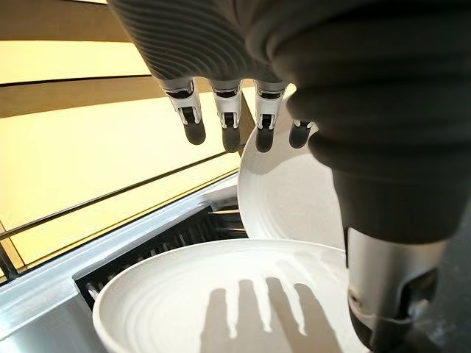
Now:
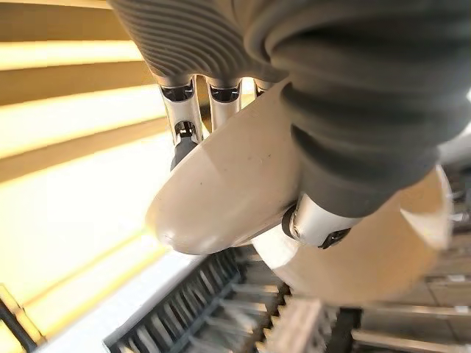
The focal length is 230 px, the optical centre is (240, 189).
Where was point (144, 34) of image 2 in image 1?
on the gripper
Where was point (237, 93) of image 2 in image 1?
on the gripper
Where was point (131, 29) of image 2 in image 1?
on the gripper
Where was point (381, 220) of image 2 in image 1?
hidden
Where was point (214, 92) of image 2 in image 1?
on the gripper
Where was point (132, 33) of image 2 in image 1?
on the gripper
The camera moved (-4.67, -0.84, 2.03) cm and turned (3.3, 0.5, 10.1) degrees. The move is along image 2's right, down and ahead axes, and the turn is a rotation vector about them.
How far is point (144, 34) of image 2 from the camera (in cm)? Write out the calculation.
Same point in image 1: it moves with the camera, so can't triangulate
Estimated depth ≈ 7.5 cm
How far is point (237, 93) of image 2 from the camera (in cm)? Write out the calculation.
Same point in image 1: it moves with the camera, so can't triangulate
Estimated depth ≈ 13.8 cm
